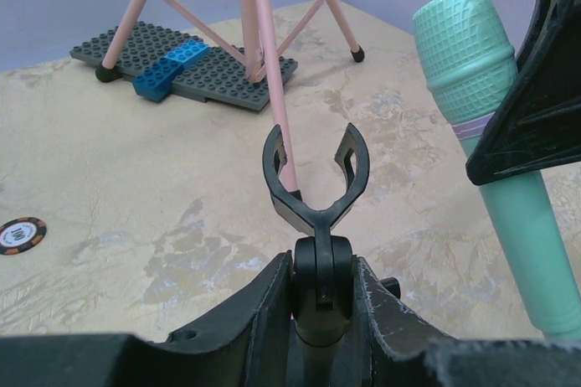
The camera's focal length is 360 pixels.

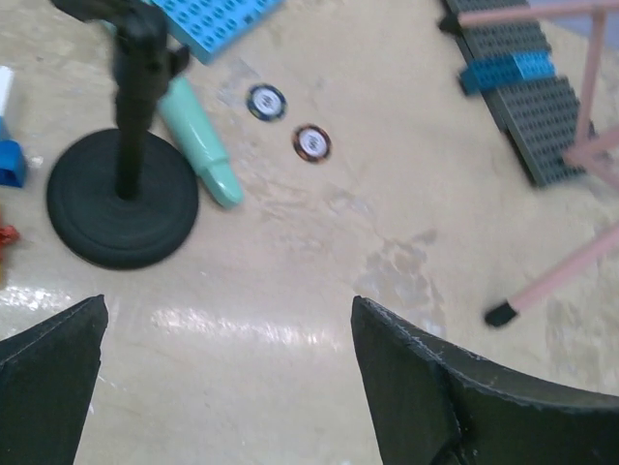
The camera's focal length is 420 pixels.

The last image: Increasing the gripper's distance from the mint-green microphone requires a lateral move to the right.
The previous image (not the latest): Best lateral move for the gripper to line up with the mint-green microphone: right.
